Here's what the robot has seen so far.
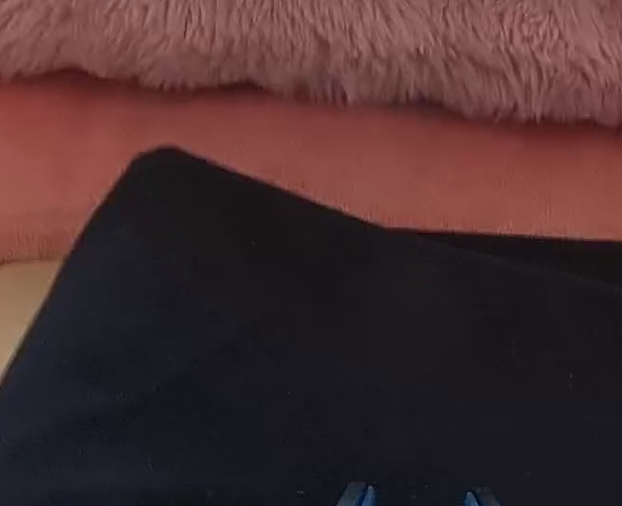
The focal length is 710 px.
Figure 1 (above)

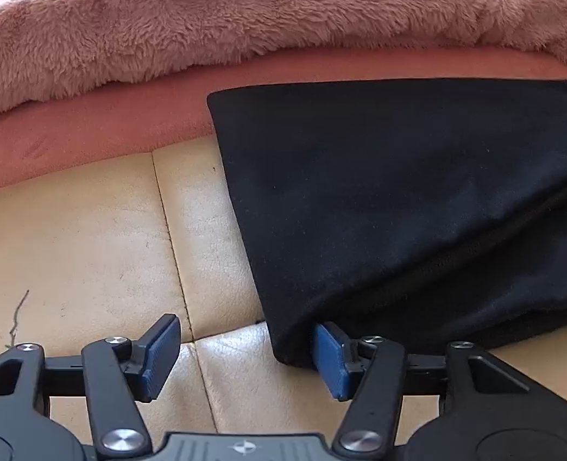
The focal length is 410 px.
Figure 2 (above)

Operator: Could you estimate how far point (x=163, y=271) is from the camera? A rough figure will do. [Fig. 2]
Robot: 19 centimetres
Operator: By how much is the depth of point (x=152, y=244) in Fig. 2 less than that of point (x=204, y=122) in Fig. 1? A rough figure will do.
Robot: 6 centimetres
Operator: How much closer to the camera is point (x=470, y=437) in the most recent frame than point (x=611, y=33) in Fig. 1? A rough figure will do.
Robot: 20 centimetres
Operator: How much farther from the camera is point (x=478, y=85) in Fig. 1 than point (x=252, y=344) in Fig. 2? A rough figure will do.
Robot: 9 centimetres
